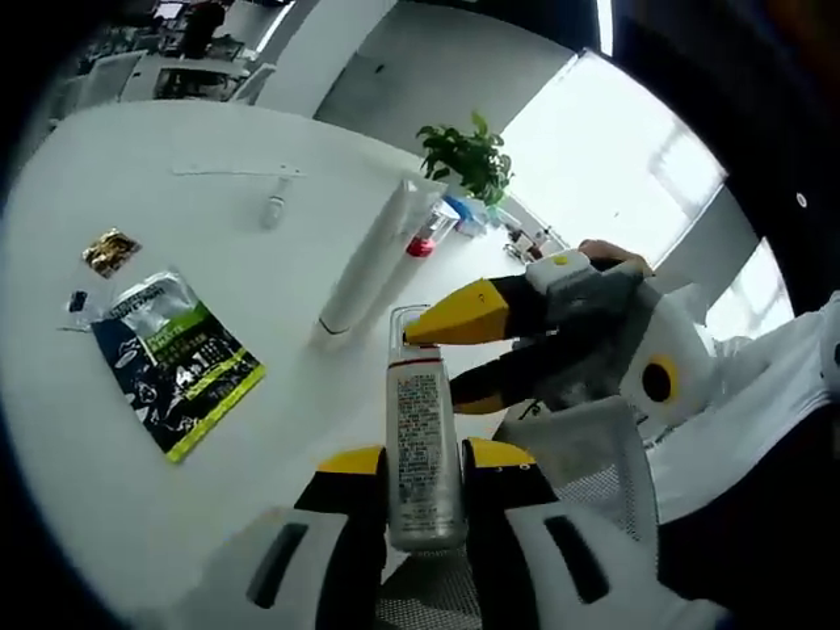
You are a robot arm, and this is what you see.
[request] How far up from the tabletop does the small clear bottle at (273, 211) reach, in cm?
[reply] I'd say 2.7 cm.
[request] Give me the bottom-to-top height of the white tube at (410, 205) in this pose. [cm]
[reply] I'd say 18.1 cm.
